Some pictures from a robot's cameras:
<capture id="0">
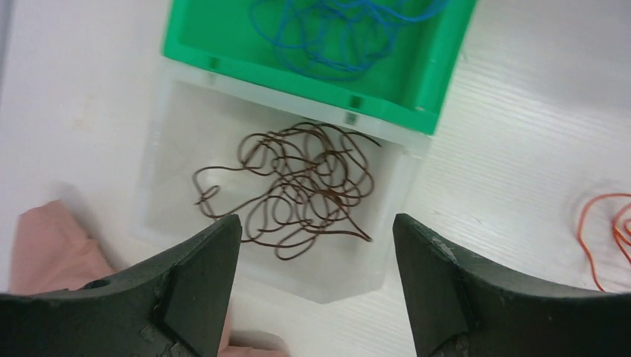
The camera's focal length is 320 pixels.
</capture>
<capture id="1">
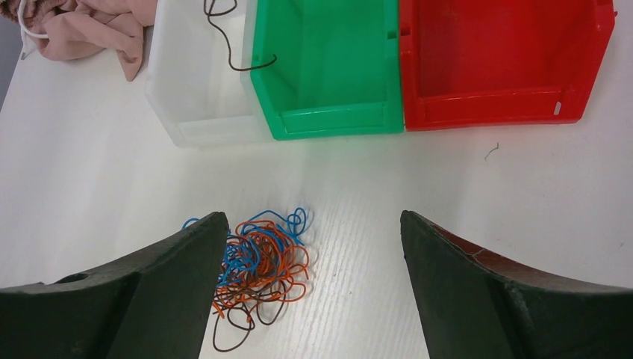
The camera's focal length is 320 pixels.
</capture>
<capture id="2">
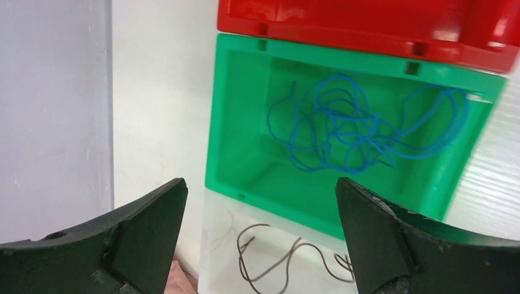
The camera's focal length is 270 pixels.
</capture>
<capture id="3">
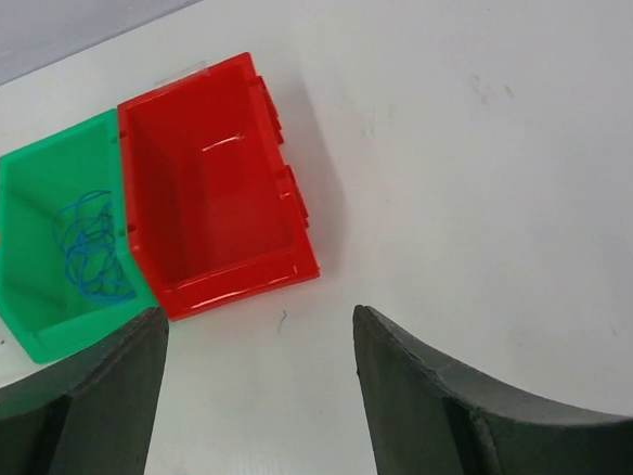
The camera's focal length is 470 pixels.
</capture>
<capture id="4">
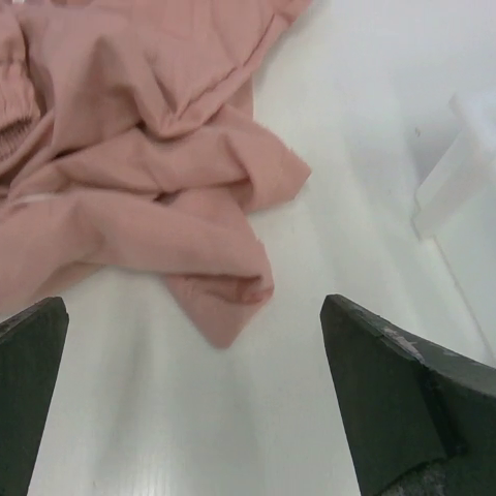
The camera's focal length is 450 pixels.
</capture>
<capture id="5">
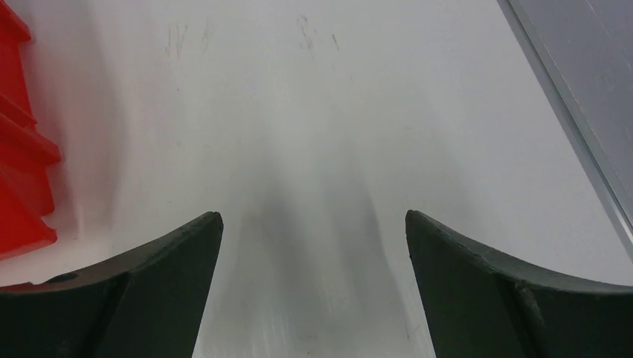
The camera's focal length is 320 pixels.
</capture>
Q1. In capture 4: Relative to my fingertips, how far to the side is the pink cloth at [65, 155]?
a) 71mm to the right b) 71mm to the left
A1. b

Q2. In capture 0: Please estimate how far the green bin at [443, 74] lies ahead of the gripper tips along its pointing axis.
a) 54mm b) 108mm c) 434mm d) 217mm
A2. b

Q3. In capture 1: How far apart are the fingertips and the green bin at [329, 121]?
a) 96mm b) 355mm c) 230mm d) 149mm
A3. d

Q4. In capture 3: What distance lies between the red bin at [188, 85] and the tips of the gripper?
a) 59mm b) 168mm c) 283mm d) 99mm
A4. c

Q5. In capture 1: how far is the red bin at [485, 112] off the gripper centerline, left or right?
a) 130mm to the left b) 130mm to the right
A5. b

